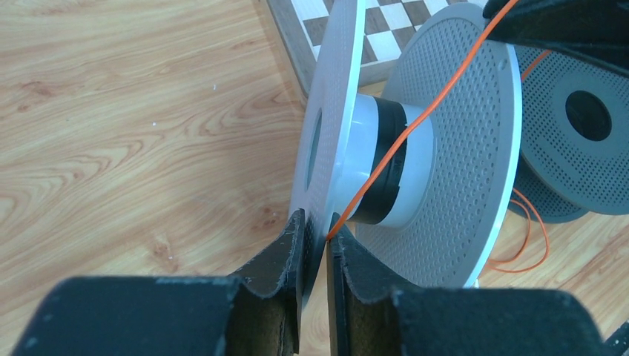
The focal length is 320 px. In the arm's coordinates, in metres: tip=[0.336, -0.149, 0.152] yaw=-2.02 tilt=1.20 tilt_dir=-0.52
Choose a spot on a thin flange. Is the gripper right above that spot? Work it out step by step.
Thin flange: at (435, 251)
Going straight down, the gripper lands at: (317, 218)
Error right in the image ≈ 0.056 m
Error up in the image ≈ -0.014 m
Image right, in the arm's axes = (cos(yaw), sin(yaw)) = (cos(-2.02), sin(-2.02)) = (-0.434, -0.901)
Image up, in the arm's axes = (-sin(yaw), cos(yaw)) = (0.901, -0.434)
Move = error right × image right + error up × image up = 0.056 × (-0.434, -0.901) + (-0.014) × (0.901, -0.434) = (-0.037, -0.044) m
Goal = tip + move = (0.336, -0.149) + (-0.037, -0.044) = (0.299, -0.193) m
Length of the move = √((-0.037)² + (-0.044)²) = 0.057 m
Lined up (within 0.02 m)? 0.057 ≥ 0.02, so no
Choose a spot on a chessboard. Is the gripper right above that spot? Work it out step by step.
Chessboard: at (396, 16)
Going straight down, the gripper lands at: (317, 218)
Error right in the image ≈ 0.102 m
Error up in the image ≈ 0.244 m
Image right, in the arm's axes = (cos(yaw), sin(yaw)) = (cos(-2.02), sin(-2.02)) = (-0.434, -0.901)
Image up, in the arm's axes = (-sin(yaw), cos(yaw)) = (0.901, -0.434)
Move = error right × image right + error up × image up = 0.102 × (-0.434, -0.901) + 0.244 × (0.901, -0.434) = (0.176, -0.198) m
Goal = tip + move = (0.336, -0.149) + (0.176, -0.198) = (0.512, -0.347) m
Length of the move = √(0.176² + (-0.198)²) = 0.265 m
Lined up (within 0.02 m)? 0.265 ≥ 0.02, so no
